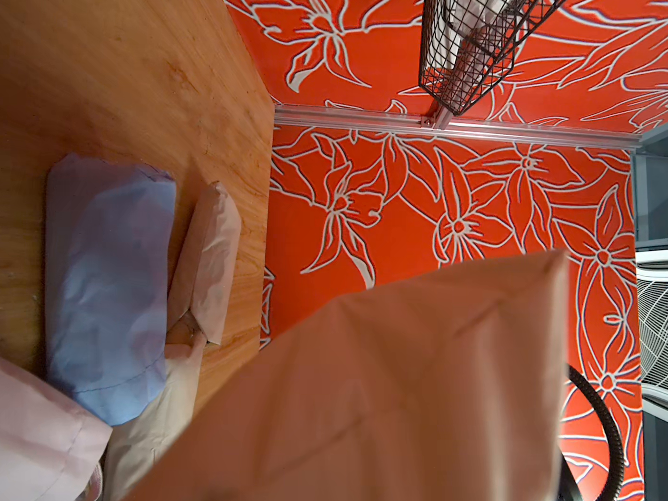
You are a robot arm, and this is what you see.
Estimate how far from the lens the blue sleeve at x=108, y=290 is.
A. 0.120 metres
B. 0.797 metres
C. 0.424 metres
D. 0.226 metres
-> D
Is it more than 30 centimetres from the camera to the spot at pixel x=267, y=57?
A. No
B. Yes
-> B
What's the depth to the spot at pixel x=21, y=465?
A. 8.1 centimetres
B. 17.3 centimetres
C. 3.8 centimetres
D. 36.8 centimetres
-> B
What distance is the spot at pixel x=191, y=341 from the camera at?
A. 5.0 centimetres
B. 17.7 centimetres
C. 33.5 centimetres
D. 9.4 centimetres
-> C
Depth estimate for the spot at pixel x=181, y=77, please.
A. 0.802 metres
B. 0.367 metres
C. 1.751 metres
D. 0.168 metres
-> B
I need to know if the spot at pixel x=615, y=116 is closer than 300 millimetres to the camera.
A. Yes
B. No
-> B
